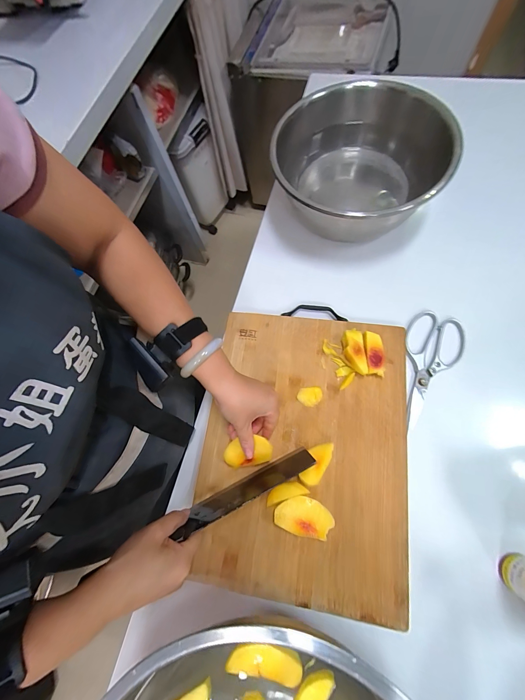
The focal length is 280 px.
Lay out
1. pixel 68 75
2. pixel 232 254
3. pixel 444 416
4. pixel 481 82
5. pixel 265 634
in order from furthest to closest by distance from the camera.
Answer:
pixel 232 254 > pixel 68 75 > pixel 481 82 > pixel 444 416 > pixel 265 634

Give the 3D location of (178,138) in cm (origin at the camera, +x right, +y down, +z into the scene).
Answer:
(-35.8, -89.8, 117.9)

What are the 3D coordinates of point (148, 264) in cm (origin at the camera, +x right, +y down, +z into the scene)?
(-12.9, -9.6, 31.4)

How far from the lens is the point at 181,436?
39.6cm

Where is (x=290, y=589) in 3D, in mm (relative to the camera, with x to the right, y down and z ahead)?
(37, 311, 362)

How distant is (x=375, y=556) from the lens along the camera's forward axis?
35.5cm

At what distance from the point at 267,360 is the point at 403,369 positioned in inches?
8.53

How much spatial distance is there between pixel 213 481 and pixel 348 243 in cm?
47.5

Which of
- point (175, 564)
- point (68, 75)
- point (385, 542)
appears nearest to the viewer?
point (175, 564)

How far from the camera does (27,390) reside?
190 mm

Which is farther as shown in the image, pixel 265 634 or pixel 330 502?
pixel 330 502

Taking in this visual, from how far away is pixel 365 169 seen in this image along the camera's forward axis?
0.552 meters

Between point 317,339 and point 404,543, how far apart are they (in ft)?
0.981

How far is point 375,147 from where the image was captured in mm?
527

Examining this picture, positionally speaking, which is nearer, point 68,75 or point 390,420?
point 390,420

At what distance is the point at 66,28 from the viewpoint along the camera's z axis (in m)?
0.855

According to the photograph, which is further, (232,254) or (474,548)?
(232,254)

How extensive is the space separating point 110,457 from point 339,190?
614mm

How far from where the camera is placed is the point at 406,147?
1.618 ft

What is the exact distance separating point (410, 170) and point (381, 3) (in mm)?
1069

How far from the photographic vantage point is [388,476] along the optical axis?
389 mm

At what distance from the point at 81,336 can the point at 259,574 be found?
37.2cm

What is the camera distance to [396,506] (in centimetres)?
37.4
